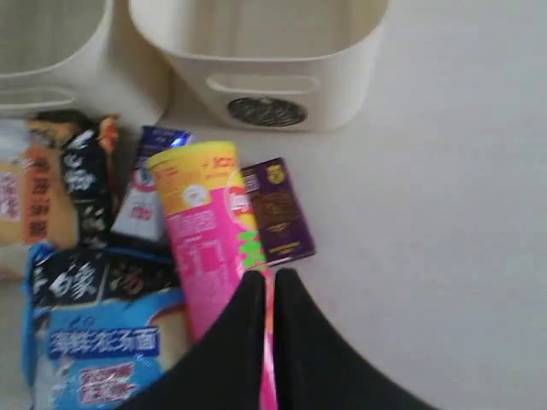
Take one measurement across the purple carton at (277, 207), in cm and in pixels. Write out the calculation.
Actual size ≈ 9.0 cm
Edges: (264, 161), (292, 261)
Size in pixels = √((292 - 264)² + (261 - 161)²) = 104 px
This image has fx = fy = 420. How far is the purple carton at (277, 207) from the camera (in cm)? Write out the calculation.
Depth = focal length · actual size / size in pixels = 420 · 9.0 / 104 = 36.3 cm
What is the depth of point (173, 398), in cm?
6.0
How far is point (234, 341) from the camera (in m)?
0.080
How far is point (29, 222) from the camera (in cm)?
37.2
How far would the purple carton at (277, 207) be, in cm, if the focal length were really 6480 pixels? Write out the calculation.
Depth = focal length · actual size / size in pixels = 6480 · 9.0 / 104 = 560.8 cm
